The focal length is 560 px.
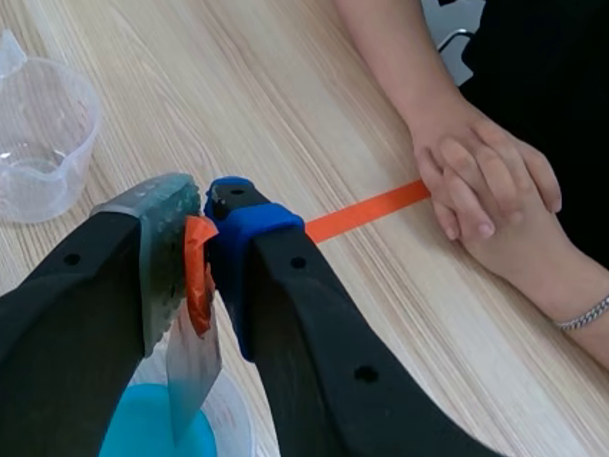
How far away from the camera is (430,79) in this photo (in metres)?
0.555

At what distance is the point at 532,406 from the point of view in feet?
1.536

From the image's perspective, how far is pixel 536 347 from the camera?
49.9 cm

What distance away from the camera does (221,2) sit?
0.576m

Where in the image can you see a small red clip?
[201,271]

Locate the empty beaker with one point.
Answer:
(22, 138)

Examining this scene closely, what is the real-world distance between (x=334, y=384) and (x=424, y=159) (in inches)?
18.36

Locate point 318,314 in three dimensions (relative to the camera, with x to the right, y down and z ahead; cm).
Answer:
(0.2, 1.2, 7.9)

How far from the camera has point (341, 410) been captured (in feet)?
0.209

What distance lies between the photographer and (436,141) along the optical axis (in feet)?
1.686

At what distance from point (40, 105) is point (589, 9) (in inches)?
18.94

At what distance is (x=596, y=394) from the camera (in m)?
0.498

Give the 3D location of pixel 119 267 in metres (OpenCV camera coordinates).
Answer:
(-0.031, 0.007, 0.094)

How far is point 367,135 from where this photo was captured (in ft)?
1.816

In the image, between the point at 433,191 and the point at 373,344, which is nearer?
the point at 373,344

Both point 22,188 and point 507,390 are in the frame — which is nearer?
point 22,188

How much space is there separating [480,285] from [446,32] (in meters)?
0.517

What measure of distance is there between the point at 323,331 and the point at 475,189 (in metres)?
0.427

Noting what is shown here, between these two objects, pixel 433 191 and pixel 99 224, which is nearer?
pixel 99 224
